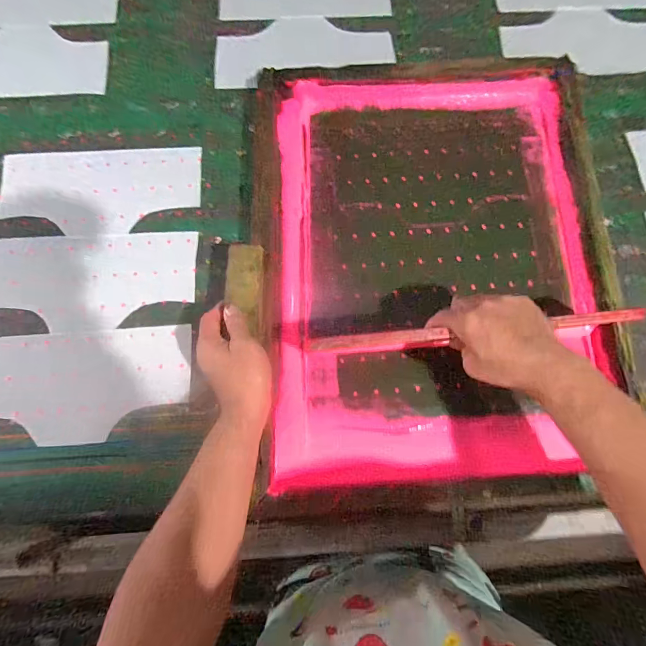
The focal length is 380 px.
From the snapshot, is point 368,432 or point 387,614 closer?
point 387,614

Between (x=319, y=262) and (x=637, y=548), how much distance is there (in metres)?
0.478

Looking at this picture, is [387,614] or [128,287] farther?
[128,287]

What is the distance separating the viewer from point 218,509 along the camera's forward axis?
364 millimetres

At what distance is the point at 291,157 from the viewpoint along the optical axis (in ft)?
2.061

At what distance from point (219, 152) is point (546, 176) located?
541 millimetres

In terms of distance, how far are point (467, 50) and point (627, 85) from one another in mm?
284

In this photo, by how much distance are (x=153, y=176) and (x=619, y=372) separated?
752 mm

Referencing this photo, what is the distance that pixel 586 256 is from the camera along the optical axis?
0.551 metres

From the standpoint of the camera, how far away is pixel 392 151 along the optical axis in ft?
2.076

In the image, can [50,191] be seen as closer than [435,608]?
No

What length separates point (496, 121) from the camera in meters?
0.646

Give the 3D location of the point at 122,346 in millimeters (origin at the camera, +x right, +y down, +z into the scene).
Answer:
(-285, 34, 556)

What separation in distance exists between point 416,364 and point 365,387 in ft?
0.264

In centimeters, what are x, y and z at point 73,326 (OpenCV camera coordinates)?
(-36.5, 0.6, 57.6)

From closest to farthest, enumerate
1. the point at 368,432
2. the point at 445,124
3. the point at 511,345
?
1. the point at 511,345
2. the point at 368,432
3. the point at 445,124

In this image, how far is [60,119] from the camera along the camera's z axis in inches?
26.32

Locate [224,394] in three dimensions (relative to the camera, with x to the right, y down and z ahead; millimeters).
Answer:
(-106, 78, 414)

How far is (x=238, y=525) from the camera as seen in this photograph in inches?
14.83

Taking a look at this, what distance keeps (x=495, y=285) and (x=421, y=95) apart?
0.362 metres

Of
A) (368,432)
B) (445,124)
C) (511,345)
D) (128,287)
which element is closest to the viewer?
(511,345)

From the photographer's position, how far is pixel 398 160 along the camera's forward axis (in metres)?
0.628

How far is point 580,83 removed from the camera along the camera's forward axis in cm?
62.9
